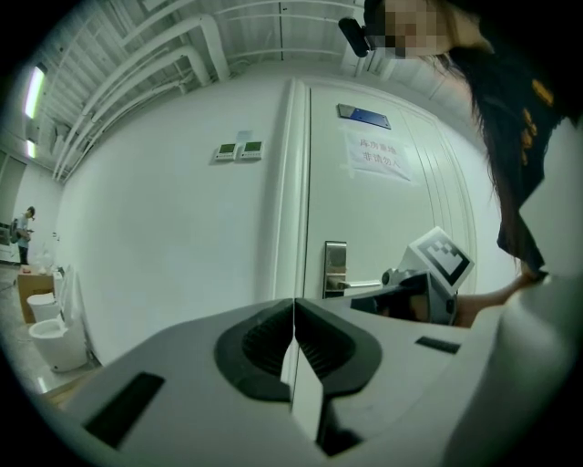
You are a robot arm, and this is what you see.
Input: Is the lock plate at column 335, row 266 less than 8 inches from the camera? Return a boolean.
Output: False
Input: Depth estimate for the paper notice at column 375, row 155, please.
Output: ~19 inches.
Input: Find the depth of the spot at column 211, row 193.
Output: ~18 inches.
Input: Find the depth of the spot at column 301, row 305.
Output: ~4 inches.
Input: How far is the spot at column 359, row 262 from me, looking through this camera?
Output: ~16 inches.
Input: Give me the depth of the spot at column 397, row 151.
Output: ~19 inches.
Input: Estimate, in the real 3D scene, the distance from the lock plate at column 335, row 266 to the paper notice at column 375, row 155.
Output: ~19 inches.
